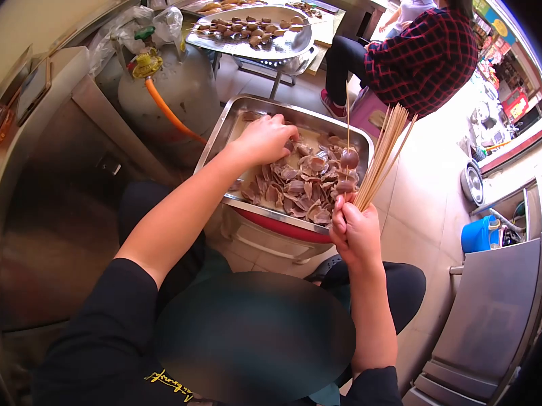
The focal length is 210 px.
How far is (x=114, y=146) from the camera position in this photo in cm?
40.0

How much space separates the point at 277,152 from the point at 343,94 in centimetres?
87.6

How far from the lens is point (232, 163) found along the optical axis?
311mm

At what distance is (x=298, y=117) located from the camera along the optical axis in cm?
48.2

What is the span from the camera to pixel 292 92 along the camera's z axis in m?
1.137

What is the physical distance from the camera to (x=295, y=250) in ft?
2.874

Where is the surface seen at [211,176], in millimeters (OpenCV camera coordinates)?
(-87, -39, 294)

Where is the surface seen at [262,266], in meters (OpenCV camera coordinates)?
(-0.034, 0.271, 0.864)

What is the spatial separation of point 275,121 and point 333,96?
83.2 cm

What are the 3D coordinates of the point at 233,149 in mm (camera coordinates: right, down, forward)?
(-60, -87, 326)

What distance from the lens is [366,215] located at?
11.70 inches

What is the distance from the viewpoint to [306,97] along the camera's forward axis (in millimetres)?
1106

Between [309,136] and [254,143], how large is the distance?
191 millimetres

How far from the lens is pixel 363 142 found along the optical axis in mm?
446

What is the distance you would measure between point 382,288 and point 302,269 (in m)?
0.614

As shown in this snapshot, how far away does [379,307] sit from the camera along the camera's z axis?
0.269 m
